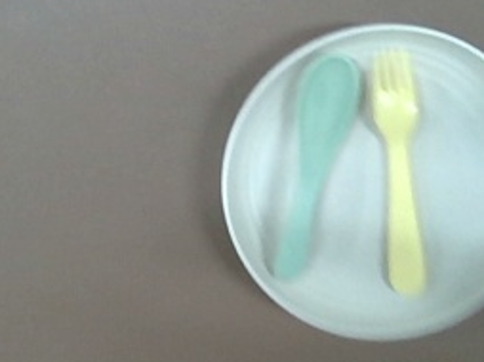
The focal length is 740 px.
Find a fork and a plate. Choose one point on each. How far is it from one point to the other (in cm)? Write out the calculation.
Fork: pixel (393, 96), depth ≈ 45.9 cm
Plate: pixel (479, 147), depth ≈ 47.2 cm
Offset in the image plane ≈ 6.6 cm
Depth offset = 47.2 - 45.9 = 1.3 cm
Straight-line distance = √(offset in the image plane² + depth offset²) = √(6.6² + 1.3²) = 6.7 cm
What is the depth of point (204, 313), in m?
0.507
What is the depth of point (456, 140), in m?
0.472
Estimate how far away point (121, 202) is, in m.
0.493
